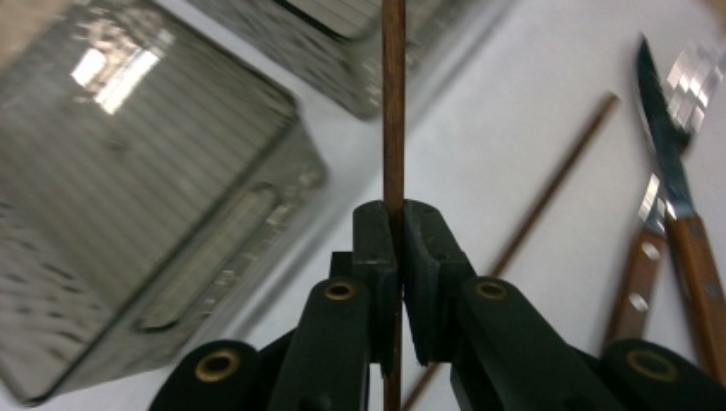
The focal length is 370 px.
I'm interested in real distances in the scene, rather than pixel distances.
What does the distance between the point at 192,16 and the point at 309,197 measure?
0.554ft

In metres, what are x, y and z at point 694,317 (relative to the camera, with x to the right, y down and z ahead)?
(0.161, 0.054, 0.179)

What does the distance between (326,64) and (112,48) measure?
0.601ft

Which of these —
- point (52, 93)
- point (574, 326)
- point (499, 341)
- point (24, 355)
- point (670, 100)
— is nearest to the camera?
point (499, 341)

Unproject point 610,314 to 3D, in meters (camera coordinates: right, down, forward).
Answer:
(0.127, 0.055, 0.189)

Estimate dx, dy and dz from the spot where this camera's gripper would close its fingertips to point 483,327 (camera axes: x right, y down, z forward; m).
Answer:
(0.009, 0.012, -0.056)

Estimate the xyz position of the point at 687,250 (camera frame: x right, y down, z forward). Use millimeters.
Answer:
(160, 22, 182)

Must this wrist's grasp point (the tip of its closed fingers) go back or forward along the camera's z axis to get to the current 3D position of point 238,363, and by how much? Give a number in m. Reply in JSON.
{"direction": "back", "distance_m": 0.058}

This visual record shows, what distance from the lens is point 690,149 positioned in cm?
20.4

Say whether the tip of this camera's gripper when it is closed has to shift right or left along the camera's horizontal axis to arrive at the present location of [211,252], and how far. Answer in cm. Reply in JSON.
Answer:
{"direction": "left", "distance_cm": 7.6}

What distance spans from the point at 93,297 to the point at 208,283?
0.093m

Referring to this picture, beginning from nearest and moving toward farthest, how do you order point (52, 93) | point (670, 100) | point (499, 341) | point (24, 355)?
point (499, 341), point (24, 355), point (670, 100), point (52, 93)

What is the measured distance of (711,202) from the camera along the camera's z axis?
196 mm

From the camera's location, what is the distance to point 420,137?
8.86 inches

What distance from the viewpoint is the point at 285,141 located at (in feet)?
0.514

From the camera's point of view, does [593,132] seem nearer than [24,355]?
No

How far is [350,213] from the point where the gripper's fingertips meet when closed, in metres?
0.107

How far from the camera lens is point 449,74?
233 mm

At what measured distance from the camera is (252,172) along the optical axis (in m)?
0.150

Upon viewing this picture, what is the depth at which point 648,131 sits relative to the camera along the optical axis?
0.205 m

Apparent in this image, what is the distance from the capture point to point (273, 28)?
7.93 inches

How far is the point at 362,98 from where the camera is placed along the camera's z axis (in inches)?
8.10

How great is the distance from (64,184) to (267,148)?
184mm

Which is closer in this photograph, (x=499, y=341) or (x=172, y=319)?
(x=499, y=341)

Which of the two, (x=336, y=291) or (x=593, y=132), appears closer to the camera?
(x=336, y=291)

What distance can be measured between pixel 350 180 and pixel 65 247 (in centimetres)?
18.2

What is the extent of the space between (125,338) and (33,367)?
3.7cm
